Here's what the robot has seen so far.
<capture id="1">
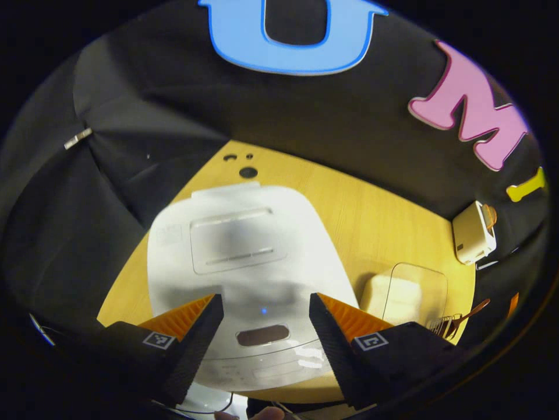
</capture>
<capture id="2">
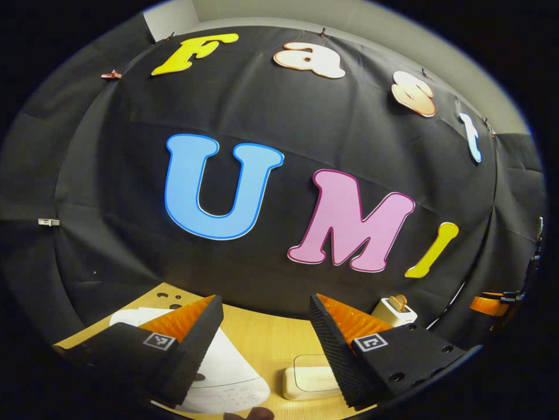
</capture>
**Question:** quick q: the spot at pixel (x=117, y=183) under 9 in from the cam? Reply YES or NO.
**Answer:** NO.

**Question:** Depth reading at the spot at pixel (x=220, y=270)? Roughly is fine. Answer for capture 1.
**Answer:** 7 in.

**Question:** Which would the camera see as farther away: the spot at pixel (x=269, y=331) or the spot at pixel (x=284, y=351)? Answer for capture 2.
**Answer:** The spot at pixel (x=269, y=331).

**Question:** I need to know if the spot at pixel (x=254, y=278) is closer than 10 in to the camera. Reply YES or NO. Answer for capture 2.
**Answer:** NO.

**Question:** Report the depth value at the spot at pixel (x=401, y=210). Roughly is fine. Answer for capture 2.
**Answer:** 18 in.

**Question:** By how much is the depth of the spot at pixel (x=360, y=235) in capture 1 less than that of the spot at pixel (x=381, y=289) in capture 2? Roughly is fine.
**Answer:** 4 in.

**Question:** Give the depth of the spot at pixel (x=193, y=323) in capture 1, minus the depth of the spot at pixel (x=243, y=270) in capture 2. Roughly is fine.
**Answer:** -18 in.

